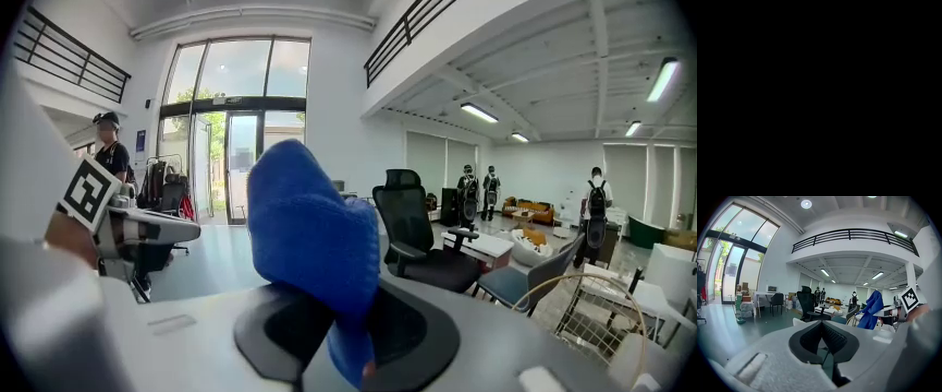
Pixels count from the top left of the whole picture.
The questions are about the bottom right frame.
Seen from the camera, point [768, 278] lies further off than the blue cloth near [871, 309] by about 1.91 m.
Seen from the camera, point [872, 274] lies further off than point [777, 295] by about 1.40 m.
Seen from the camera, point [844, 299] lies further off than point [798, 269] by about 1.45 m.
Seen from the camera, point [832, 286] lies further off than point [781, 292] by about 2.62 m.
